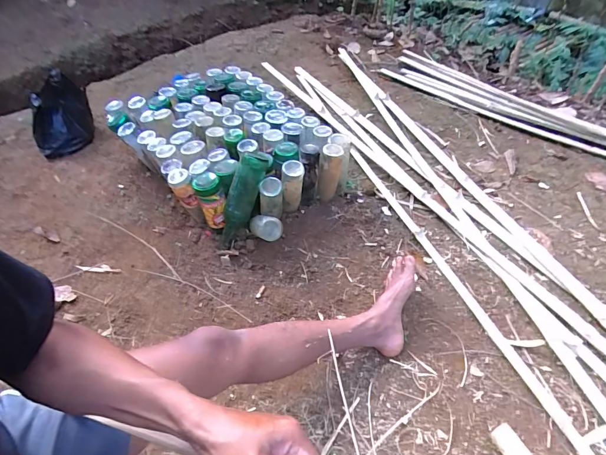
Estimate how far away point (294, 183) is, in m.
1.010
